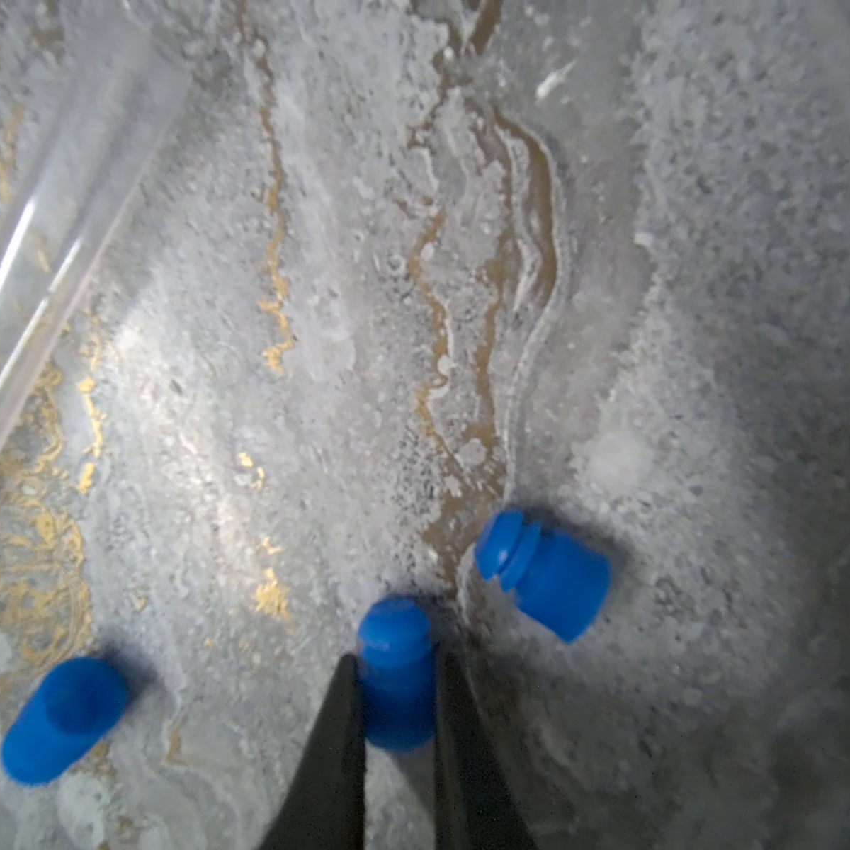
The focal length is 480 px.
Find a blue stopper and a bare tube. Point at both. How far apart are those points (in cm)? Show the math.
Blue stopper: at (79, 700), depth ≈ 9.2 cm
Bare tube: at (127, 90), depth ≈ 8.8 cm
Offset in the image plane ≈ 10.8 cm
Depth offset = 9.2 − 8.8 = 0.4 cm
Distance = √(offset in the image plane² + depth offset²) = √(10.8² + 0.4²) = 10.8 cm
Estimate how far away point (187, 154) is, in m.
0.09
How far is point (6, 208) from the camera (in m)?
0.09
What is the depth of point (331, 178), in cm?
8.8
